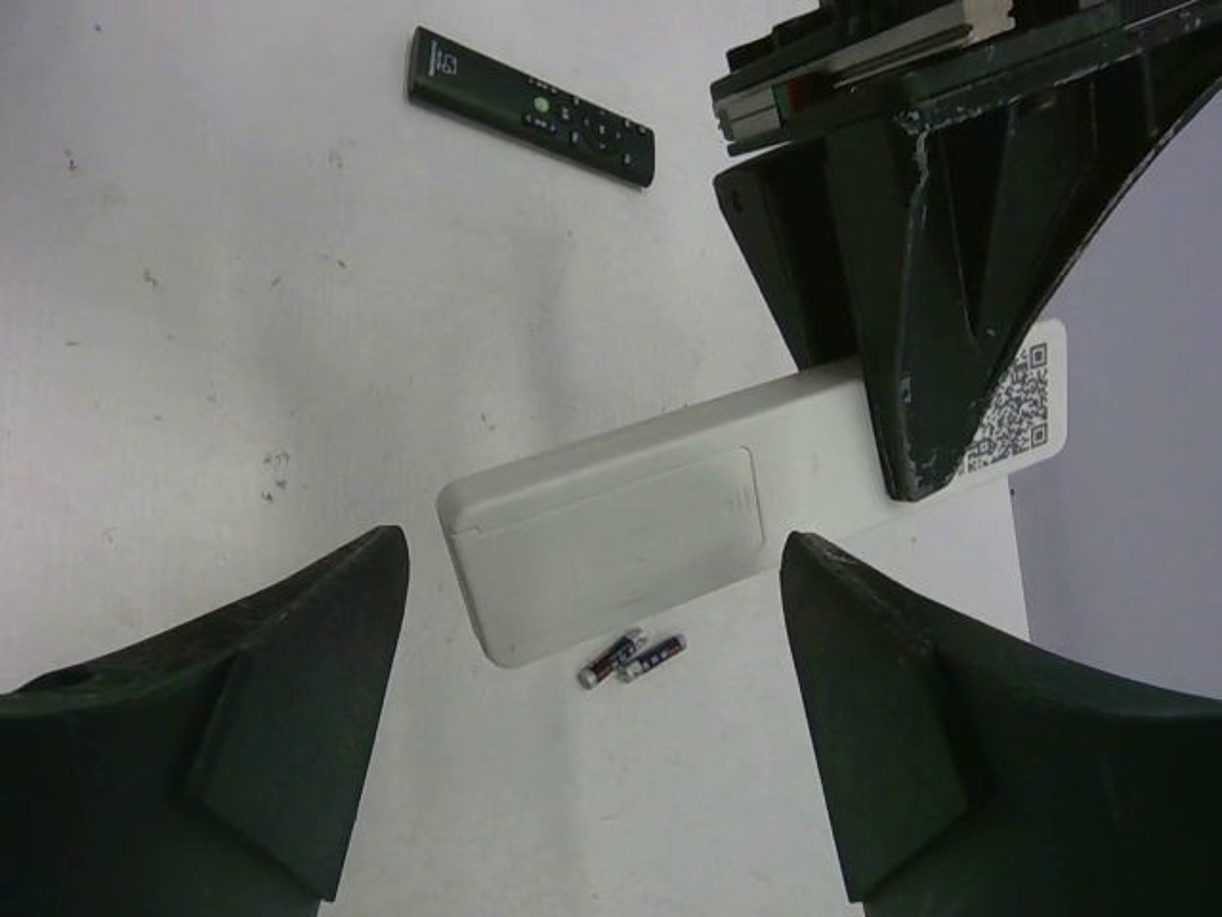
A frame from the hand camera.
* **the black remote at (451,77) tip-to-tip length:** 15.0 centimeters
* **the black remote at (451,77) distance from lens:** 38.6 centimeters
